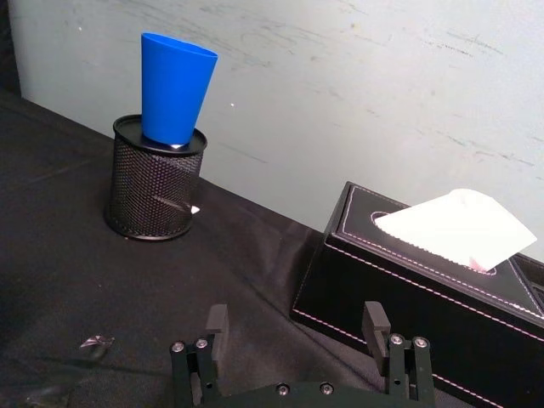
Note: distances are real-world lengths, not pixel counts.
The segment joining point (524, 190) and point (397, 146) has a length of 23 cm.
The segment joining point (475, 342) and point (244, 259) has a length of 21 cm.
The segment joining point (349, 275) and point (37, 43) has a length of 95 cm.
Depth comparison of point (217, 225) and point (37, 43): the farther is point (37, 43).
In the depth comparison of point (349, 275) and point (397, 146), the closer one is point (349, 275).
Between point (524, 190) and point (475, 342), the greater distance from the camera belongs to point (524, 190).
In camera coordinates, point (244, 259) has a depth of 34 cm.
